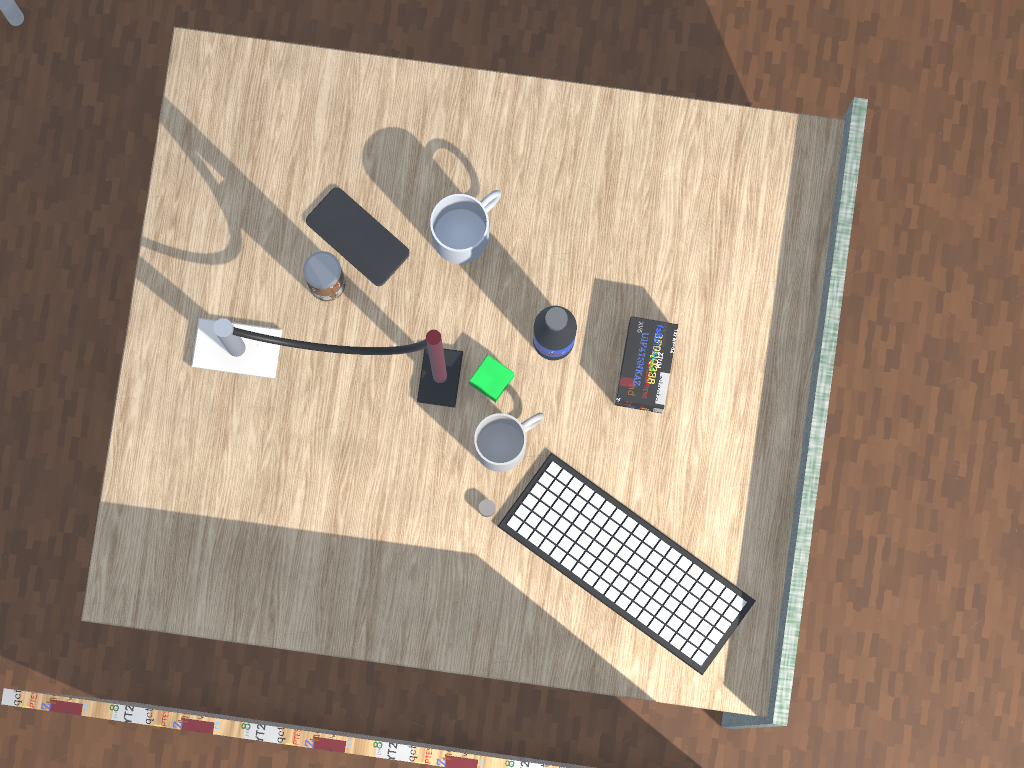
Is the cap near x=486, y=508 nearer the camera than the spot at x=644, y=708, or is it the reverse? The cap near x=486, y=508
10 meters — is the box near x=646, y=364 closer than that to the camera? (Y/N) Y
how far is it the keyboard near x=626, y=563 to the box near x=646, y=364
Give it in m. 0.28 meters
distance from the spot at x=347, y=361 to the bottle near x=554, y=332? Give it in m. 0.35 meters
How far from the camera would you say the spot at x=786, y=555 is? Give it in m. 4.44 meters
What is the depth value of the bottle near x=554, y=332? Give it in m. 4.28 meters
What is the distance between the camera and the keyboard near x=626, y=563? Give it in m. 4.43 meters
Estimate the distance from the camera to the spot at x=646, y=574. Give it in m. 4.42 meters
